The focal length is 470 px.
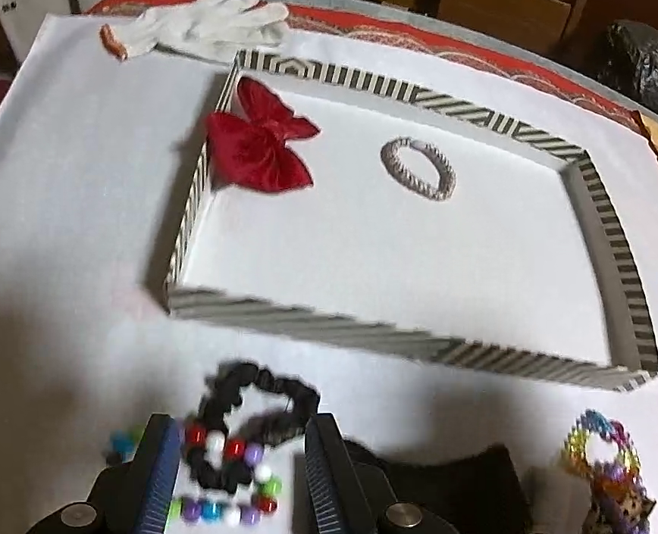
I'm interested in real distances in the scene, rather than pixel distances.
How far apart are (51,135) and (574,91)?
0.65m

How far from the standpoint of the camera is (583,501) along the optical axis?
203mm

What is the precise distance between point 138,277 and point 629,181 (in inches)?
21.34

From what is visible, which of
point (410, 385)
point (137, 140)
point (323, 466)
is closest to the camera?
point (323, 466)

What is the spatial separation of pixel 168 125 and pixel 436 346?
0.801 feet

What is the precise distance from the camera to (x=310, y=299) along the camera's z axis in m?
0.27

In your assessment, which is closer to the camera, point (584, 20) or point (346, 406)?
point (346, 406)

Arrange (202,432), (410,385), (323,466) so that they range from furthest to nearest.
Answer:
(410,385), (202,432), (323,466)

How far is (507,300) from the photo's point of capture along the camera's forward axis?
0.31 m

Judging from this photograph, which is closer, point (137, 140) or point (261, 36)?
point (137, 140)

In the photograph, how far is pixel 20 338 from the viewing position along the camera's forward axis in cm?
20.8

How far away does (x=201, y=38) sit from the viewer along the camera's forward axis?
39.7 centimetres

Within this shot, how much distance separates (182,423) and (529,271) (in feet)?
0.86

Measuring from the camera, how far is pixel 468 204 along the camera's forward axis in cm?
34.9

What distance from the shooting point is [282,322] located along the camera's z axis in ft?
0.76

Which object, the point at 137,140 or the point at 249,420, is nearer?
the point at 249,420

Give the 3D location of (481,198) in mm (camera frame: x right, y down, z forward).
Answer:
(123, -56, 357)

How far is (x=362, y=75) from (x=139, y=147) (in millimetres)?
184

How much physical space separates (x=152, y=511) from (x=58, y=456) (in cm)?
14.8

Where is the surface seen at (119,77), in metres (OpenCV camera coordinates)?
(-0.172, -0.168, 0.348)

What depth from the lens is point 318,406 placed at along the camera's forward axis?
0.763ft

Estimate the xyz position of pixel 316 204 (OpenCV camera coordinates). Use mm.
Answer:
(-8, -41, 308)

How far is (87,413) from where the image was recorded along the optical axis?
198 millimetres
